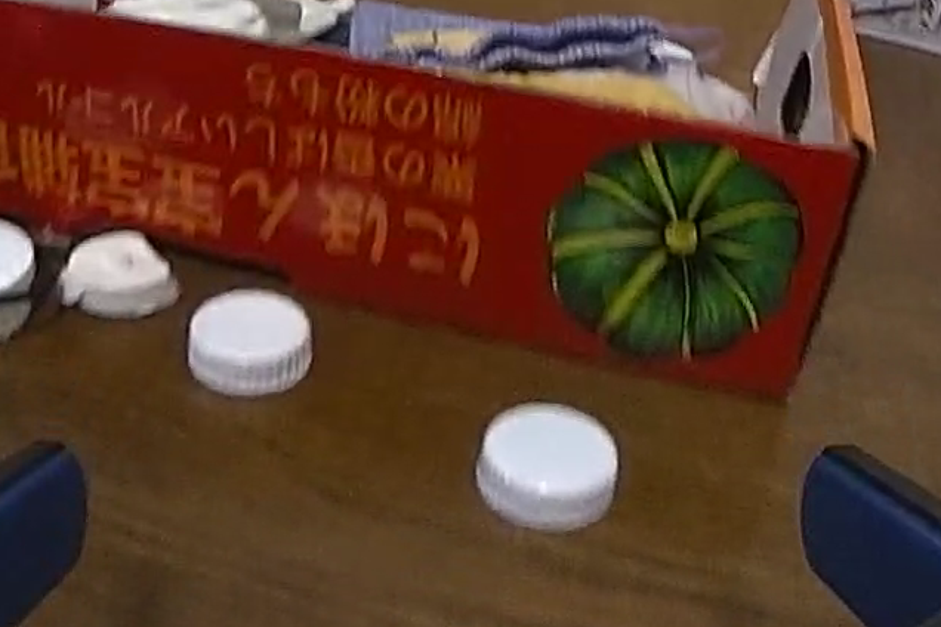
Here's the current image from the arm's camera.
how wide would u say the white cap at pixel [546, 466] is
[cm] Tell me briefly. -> The white cap at pixel [546, 466]: about 2.9 centimetres.
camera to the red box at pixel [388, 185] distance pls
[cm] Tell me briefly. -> I'd say 26.3 centimetres.
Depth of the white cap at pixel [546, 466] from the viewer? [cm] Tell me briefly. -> Close to 22.2 centimetres.
